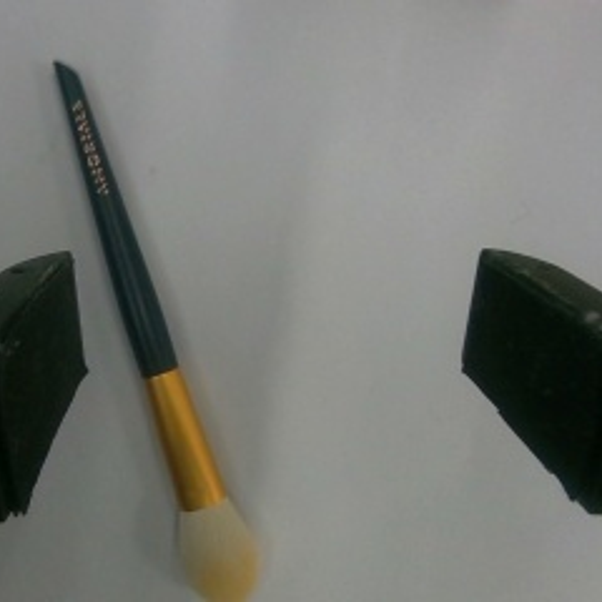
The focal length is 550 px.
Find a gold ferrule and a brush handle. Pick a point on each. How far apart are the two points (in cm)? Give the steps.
Gold ferrule: at (186, 447), depth ~ 17.5 cm
Brush handle: at (134, 289), depth ~ 17.4 cm
Difference in the image plane ~ 5.3 cm
Depth difference = 17.5 - 17.4 = 0.1 cm
Total distance = sqrt(difference in the image plane**2 + depth difference**2) = sqrt(5.3**2 + 0.1**2) = 5.3 cm
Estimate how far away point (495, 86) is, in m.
0.20
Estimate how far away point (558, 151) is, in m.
0.20
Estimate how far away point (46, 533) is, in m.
0.18
